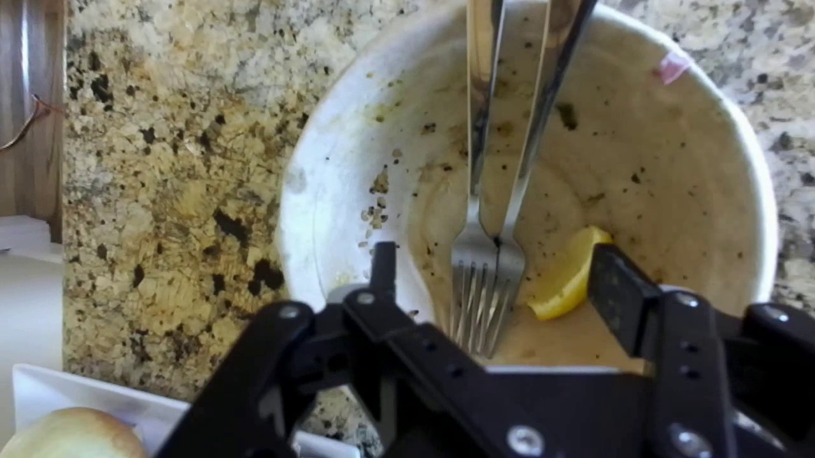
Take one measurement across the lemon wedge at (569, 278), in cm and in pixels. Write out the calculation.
Actual size ≈ 5.6 cm
Endpoints: (541, 320), (603, 231)
Size in pixels = sqrt((603 - 541)^2 + (320 - 231)^2) = 108 px
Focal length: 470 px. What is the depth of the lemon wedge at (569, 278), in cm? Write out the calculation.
Distance from the camera = focal length * actual size / size in pixels = 470 * 5.6 / 108 = 24.4 cm
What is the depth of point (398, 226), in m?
0.26
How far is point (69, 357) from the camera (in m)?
0.37
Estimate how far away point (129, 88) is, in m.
0.32
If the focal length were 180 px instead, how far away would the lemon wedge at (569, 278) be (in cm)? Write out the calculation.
Distance from the camera = focal length * actual size / size in pixels = 180 * 5.6 / 108 = 9.3 cm
